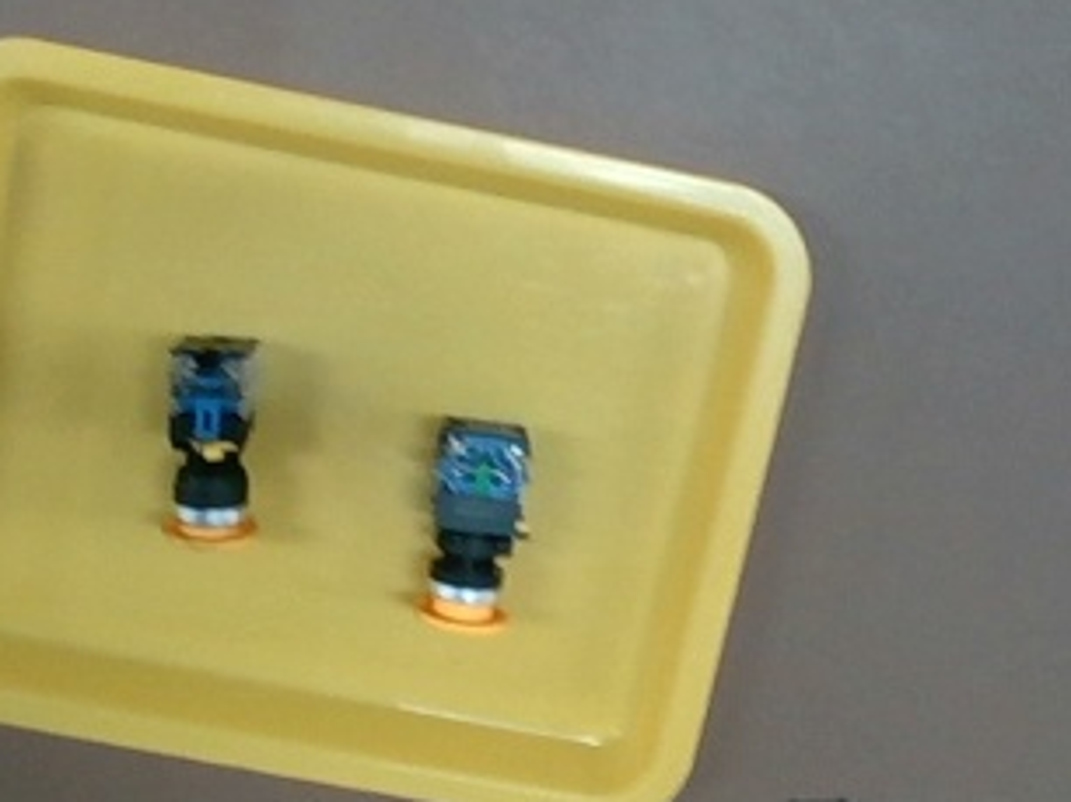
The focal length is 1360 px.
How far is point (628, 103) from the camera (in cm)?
51.9
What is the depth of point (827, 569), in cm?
55.0
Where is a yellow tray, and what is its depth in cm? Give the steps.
Pixel: (33, 488)
Edge pixels: (258, 767), (385, 114)
Span in pixels = √((385 - 258)² + (767 - 114)²) = 665 px
Actual span ≈ 26.1 cm
Depth = focal length · actual span / span in pixels = 1360 · 26.1 / 665 = 53.4 cm
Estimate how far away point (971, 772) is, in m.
0.565
